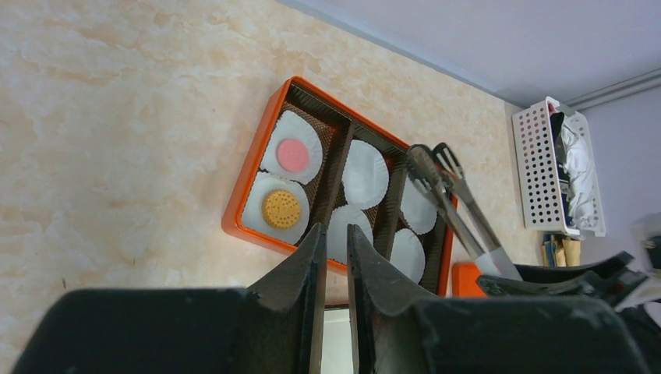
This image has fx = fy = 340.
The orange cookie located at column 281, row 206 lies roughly 272 mm from the fingertips.
